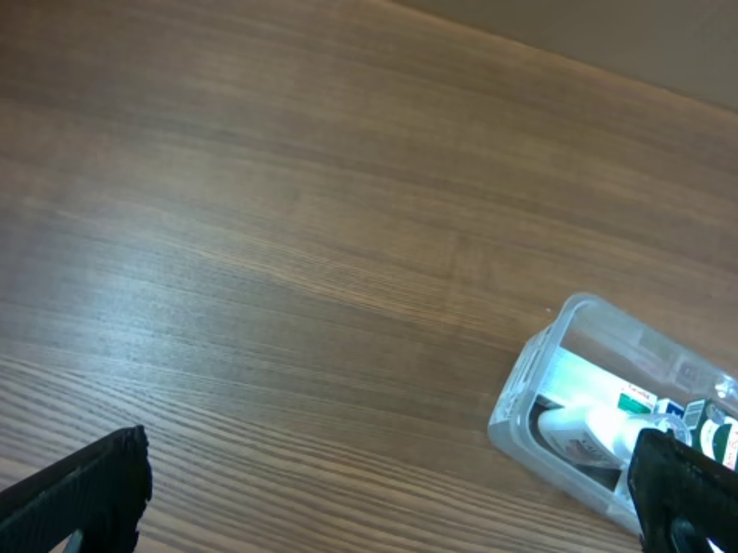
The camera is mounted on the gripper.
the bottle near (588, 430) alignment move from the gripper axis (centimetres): 13.9 right, 18.1 down
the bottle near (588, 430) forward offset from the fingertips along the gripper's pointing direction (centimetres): 19.9
